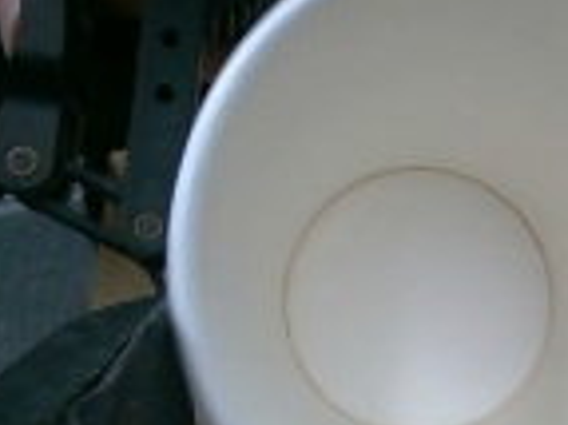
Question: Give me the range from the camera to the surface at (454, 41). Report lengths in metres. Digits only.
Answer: 0.103

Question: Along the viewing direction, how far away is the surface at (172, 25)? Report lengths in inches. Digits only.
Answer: 6.5

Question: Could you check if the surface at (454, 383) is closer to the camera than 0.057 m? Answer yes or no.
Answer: no

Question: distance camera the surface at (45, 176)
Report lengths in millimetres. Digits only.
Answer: 154

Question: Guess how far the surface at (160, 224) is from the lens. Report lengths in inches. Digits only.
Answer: 6.2

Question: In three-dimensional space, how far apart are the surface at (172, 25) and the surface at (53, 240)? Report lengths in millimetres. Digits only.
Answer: 1274

